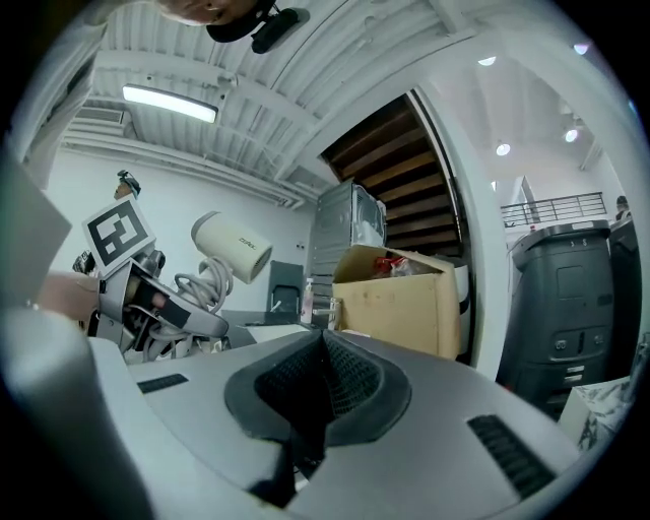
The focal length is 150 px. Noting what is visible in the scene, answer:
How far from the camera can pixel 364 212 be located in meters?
1.257

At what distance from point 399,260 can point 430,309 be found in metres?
0.416

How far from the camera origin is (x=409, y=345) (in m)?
0.445

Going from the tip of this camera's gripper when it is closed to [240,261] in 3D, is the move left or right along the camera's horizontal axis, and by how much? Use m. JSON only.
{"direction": "left", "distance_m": 0.105}

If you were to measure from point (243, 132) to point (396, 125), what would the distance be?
1.839m

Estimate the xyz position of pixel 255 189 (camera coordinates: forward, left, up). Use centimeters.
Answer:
(235.8, 117.8, 112.2)

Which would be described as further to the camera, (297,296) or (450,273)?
(297,296)

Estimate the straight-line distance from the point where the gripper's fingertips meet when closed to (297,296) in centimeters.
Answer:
276.7

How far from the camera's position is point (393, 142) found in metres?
1.373

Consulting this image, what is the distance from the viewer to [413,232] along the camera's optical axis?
2024 millimetres

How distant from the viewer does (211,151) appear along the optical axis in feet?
5.704

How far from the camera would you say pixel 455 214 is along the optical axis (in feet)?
4.951

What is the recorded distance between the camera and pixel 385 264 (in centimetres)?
99.3

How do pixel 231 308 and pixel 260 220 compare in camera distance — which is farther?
pixel 260 220

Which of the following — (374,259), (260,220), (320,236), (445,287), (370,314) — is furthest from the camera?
(260,220)

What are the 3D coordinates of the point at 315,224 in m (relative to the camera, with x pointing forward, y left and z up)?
(1.486, 0.094, 0.300)

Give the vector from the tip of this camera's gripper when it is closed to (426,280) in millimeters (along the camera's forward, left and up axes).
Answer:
(324, -327, -27)

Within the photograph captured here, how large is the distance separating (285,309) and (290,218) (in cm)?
171.2

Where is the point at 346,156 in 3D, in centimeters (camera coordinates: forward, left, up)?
(174.2, -27.8, 125.2)

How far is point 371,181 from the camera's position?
6.037ft

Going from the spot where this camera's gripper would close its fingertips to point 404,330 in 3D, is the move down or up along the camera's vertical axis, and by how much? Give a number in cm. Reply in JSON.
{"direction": "down", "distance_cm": 21.0}

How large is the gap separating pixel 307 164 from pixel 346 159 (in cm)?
53.4

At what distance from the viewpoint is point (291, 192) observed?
8.180 feet

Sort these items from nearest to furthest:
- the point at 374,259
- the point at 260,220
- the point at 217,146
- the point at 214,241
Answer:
the point at 214,241 < the point at 374,259 < the point at 217,146 < the point at 260,220

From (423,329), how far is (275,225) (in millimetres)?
2711

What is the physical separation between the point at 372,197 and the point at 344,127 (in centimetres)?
81.1
